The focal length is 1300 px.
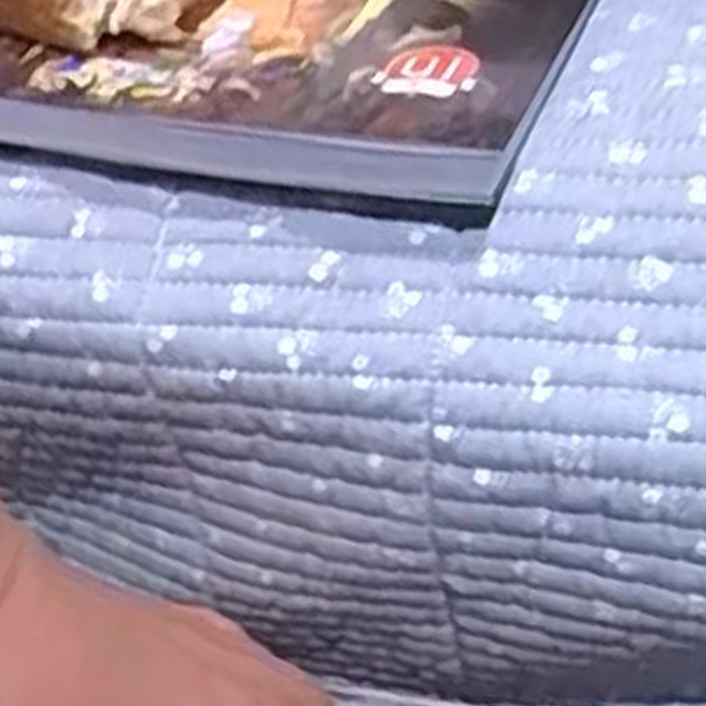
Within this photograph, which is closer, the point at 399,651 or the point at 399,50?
the point at 399,50

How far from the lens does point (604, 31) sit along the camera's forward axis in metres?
0.291

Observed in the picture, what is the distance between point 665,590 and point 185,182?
0.131 meters

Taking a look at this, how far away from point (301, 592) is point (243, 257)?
86 millimetres

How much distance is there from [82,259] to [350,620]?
108 millimetres

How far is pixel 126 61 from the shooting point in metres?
0.286

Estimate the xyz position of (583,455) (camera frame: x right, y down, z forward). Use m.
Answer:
(0.044, 0.020, 0.249)

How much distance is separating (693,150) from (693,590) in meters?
0.087

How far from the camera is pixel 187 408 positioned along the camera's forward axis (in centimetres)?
28.3

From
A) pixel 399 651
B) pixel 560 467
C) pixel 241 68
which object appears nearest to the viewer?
pixel 560 467

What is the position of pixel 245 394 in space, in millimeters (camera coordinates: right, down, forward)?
(-22, 9, 272)

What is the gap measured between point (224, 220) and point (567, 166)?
7.1 cm

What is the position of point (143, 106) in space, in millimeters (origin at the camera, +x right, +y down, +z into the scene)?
(-43, -50, 270)

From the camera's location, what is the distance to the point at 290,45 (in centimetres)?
28.7

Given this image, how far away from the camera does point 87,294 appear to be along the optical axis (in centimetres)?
27.8

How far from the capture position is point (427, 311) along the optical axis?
0.849 feet

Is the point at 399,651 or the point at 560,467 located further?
the point at 399,651

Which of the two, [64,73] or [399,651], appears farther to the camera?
[399,651]

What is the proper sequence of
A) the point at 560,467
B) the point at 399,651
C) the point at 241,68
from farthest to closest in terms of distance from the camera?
1. the point at 399,651
2. the point at 241,68
3. the point at 560,467

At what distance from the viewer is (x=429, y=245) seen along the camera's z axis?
26.3 centimetres

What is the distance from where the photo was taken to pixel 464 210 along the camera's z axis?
0.260 m

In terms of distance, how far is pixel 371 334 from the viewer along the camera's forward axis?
0.260 metres

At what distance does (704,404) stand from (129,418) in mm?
126
